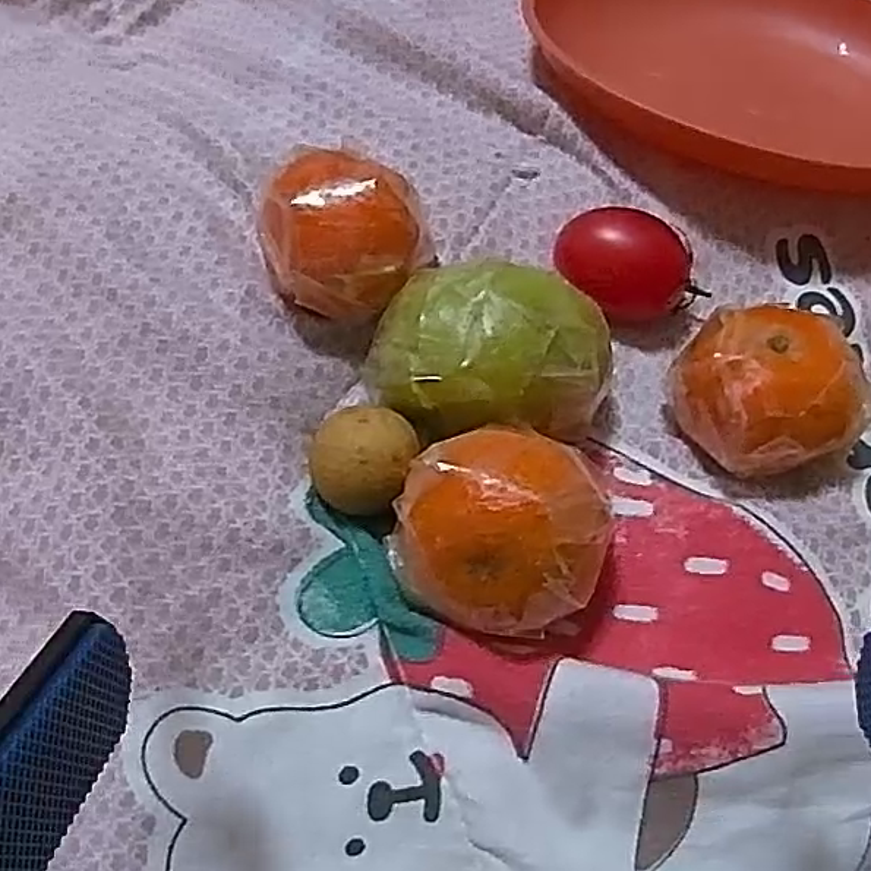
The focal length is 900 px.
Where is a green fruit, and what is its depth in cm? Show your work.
Position in the image: (485, 340)
Opposite edges: (370, 350), (610, 348)
Apparent size = sqrt((610 - 370)^2 + (350 - 348)^2) = 240 px
True size: about 4.9 cm
Distance from the camera = focal length * true size / apparent size = 900 * 4.9 / 240 = 18.4 cm
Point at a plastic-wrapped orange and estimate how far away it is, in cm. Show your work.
Position in the image: (346, 234)
Opposite edges: (276, 173), (399, 288)
Apparent size = sqrt((399 - 276)^2 + (288 - 173)^2) = 168 px
True size: about 3.7 cm
Distance from the camera = focal length * true size / apparent size = 900 * 3.7 / 168 = 19.8 cm
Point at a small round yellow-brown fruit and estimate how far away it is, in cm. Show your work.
Position in the image: (362, 453)
Opposite edges: (333, 509), (383, 409)
Apparent size = sqrt((383 - 333)^2 + (509 - 409)^2) = 112 px
True size: about 2.2 cm
Distance from the camera = focal length * true size / apparent size = 900 * 2.2 / 112 = 17.7 cm
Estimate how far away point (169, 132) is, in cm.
22.1
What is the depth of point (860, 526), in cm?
19.4
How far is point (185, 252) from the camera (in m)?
0.19
